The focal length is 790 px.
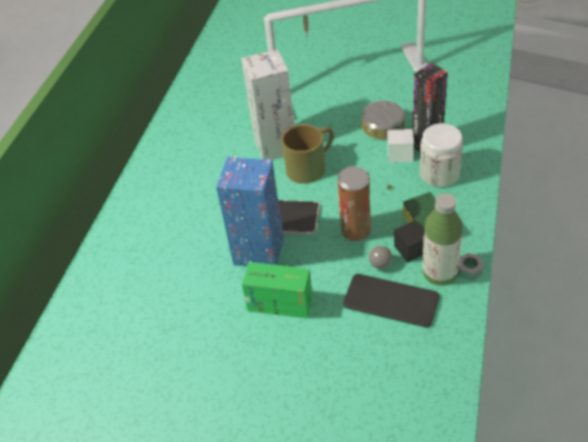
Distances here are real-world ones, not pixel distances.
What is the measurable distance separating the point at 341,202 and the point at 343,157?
21.9 centimetres

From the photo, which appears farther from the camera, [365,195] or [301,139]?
[301,139]

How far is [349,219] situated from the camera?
4.275 feet

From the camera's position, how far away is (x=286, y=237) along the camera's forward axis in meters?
1.364

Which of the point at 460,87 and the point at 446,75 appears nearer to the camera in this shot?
the point at 446,75

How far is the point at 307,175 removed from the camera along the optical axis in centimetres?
143.0

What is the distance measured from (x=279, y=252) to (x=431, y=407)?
0.369 metres

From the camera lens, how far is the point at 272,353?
3.979ft

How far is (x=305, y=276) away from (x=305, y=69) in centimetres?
61.8

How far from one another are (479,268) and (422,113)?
0.313 meters

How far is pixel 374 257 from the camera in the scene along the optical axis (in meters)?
1.275

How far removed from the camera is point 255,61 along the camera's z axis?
4.519ft

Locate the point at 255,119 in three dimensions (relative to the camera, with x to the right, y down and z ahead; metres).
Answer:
(-0.069, -0.184, 1.433)

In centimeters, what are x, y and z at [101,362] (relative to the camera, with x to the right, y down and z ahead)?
(-29.1, 21.3, 123.0)

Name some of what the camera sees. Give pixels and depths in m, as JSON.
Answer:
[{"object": "box", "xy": [277, 289], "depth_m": 1.206}, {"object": "block", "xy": [400, 145], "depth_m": 1.433}, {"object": "jar", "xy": [441, 154], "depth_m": 1.354}]

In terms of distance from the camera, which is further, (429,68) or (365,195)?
(429,68)

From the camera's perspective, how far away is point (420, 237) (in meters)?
1.283

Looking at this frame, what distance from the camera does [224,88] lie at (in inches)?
65.08
